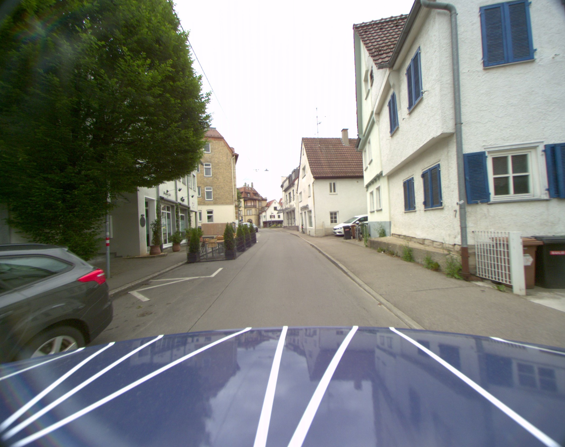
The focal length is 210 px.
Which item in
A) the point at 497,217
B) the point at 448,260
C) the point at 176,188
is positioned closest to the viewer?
the point at 497,217

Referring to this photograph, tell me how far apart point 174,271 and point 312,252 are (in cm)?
634

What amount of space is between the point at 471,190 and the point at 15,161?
379 inches

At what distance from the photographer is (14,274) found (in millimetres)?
2018

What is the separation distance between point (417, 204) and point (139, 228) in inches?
443

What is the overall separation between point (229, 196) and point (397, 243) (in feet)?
85.3

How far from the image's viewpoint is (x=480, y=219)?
417 cm

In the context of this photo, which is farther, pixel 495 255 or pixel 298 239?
pixel 298 239

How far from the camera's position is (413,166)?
6.54 meters

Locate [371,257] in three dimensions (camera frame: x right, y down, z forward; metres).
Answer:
(3.33, 1.27, 7.70)

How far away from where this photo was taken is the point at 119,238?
369 inches

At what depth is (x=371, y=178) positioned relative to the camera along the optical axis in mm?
11364

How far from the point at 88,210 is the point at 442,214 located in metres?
9.21

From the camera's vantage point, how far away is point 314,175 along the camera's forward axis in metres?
17.5

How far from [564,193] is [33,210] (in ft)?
39.1

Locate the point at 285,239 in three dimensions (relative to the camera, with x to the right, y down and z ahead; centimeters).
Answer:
(27, 139, 1844)

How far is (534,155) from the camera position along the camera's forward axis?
4.01m

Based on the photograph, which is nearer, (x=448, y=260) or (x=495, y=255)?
(x=495, y=255)

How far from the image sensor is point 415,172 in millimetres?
6361

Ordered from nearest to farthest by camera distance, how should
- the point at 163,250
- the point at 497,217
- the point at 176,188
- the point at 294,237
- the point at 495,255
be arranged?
the point at 495,255 < the point at 497,217 < the point at 163,250 < the point at 176,188 < the point at 294,237

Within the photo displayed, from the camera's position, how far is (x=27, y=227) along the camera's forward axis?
545cm

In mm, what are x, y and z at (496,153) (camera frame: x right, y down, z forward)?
(4348, -1411, 4134)

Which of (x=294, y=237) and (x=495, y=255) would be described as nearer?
(x=495, y=255)
